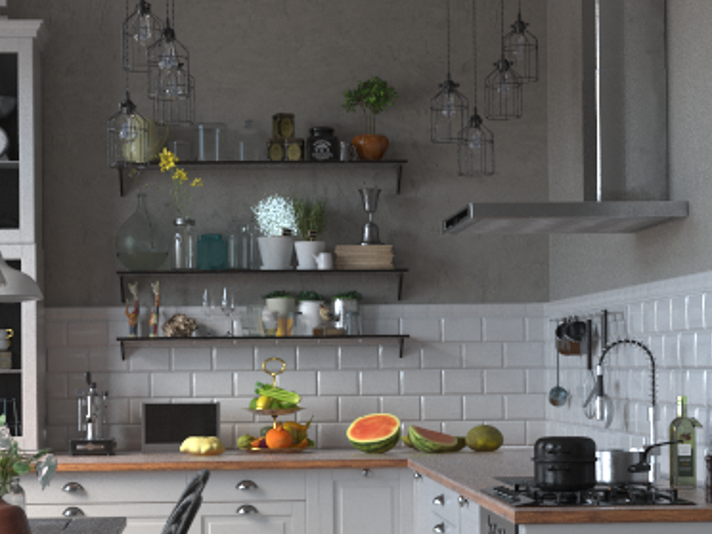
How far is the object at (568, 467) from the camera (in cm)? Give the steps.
Edge pixels: (533, 464), (595, 464)
Actual size ≈ 17.2 cm
Size in the image = 595 − 533 = 62 px
Focal length ≈ 1700 px
Depth = focal length × actual size / size in the image = 1700 × 17.2 / 62 = 471.6 cm
